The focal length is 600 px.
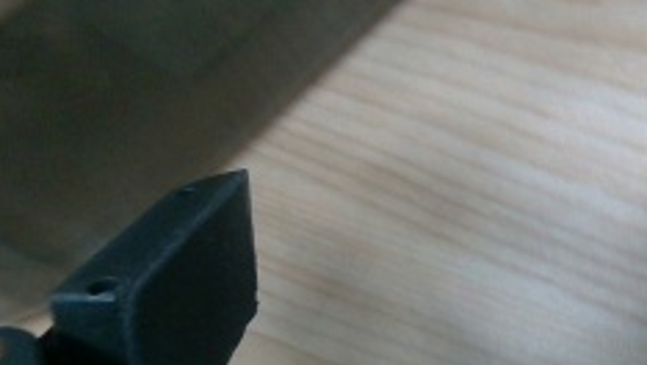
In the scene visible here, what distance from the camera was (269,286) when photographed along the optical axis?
0.443ft

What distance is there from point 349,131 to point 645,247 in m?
0.075

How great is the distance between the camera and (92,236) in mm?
127

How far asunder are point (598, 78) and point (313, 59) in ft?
0.246

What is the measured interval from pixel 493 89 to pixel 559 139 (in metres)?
0.023

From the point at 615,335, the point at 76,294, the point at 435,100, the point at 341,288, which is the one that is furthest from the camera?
the point at 435,100

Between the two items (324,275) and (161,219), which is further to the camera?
(324,275)

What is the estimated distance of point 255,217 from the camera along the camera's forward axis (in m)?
0.147

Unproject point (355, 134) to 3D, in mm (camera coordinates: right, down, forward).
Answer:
(9, -12, 152)

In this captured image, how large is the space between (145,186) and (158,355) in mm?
69

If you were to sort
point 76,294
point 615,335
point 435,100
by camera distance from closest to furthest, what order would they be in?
point 76,294
point 615,335
point 435,100

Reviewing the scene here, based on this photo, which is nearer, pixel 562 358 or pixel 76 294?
pixel 76 294

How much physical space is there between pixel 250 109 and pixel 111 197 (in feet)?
0.143

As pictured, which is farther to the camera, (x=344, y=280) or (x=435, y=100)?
(x=435, y=100)

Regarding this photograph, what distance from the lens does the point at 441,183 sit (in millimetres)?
136

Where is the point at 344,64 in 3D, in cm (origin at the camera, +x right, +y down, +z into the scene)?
(0.6, -3.2, 16.8)

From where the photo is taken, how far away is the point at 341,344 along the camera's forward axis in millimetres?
122

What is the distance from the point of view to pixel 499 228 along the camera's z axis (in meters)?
0.125

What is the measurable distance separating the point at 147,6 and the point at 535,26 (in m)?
0.095

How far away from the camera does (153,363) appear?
0.071 meters

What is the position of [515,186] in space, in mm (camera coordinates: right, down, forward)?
(43, 1, 129)

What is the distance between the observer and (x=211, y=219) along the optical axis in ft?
0.278

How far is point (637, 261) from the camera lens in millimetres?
111
